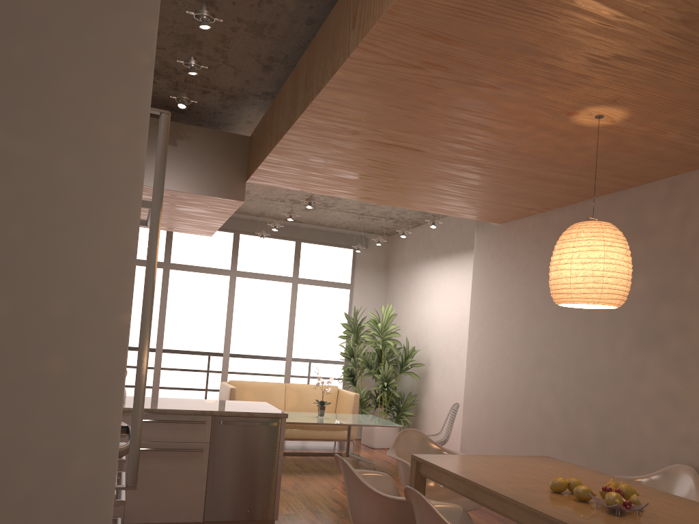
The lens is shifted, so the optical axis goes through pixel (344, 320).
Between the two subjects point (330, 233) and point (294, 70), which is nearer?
point (294, 70)

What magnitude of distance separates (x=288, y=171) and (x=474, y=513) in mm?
3465

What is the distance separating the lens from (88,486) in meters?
0.89

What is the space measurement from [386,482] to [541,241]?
115 inches

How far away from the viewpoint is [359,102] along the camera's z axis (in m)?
3.32

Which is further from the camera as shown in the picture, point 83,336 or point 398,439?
point 398,439

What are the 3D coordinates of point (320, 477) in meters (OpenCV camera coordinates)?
(-0.27, 1.70, 6.50)

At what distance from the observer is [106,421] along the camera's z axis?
2.96 feet

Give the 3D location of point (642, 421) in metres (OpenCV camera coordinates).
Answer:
(2.08, 0.71, 4.23)

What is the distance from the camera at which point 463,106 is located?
10.7 feet

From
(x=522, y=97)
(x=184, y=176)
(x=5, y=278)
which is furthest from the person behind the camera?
(x=184, y=176)

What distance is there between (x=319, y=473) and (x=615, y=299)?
4.43 meters

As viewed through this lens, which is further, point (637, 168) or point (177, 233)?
point (177, 233)

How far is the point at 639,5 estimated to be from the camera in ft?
7.30

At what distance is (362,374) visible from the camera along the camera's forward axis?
10307 millimetres

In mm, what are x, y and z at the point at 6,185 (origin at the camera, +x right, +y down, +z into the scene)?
(-484, -193, 861)

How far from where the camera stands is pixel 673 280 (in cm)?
409

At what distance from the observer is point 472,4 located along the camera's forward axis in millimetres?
2307

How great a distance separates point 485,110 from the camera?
3.29 m

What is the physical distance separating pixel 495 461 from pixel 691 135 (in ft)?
7.22

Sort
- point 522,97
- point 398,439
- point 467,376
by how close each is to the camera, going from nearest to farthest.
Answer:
point 522,97 → point 398,439 → point 467,376

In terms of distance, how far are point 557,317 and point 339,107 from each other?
2.80m

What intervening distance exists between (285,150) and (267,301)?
562cm
